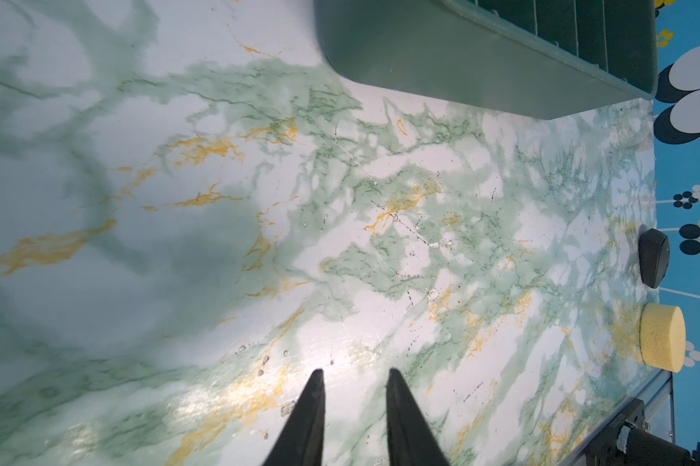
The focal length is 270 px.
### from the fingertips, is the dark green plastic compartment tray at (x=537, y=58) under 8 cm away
No.

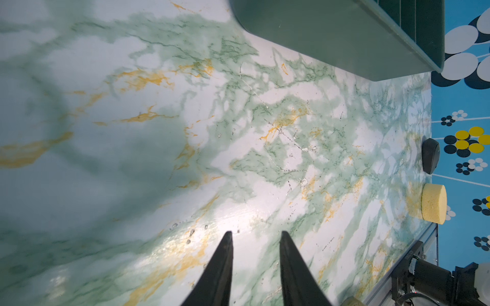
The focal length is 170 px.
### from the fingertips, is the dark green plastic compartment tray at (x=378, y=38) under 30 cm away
Yes.

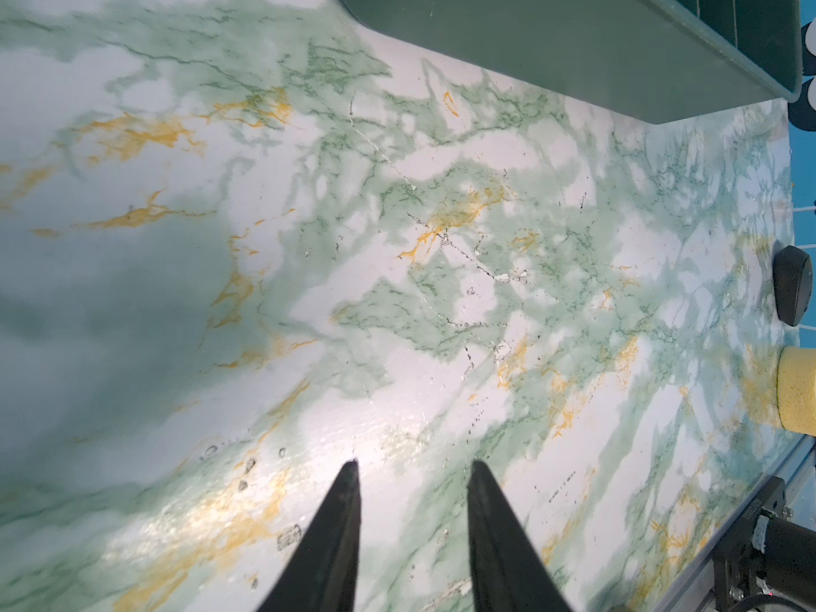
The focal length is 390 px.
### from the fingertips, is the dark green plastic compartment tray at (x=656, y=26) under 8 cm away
No.

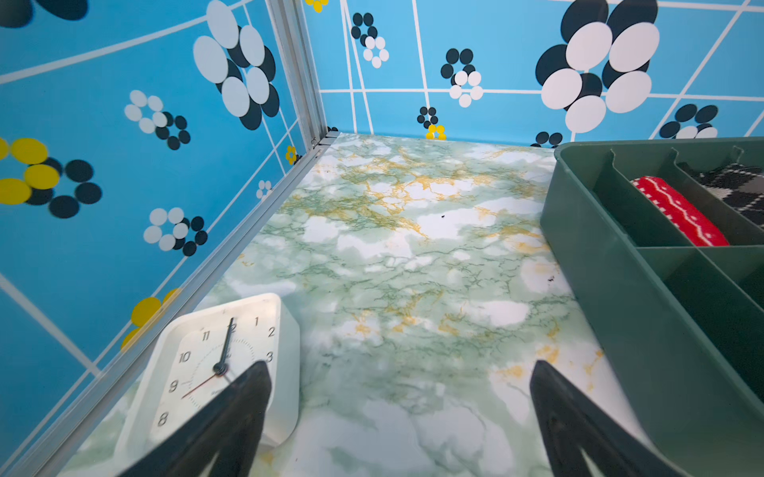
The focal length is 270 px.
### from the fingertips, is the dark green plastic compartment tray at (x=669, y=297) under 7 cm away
No.

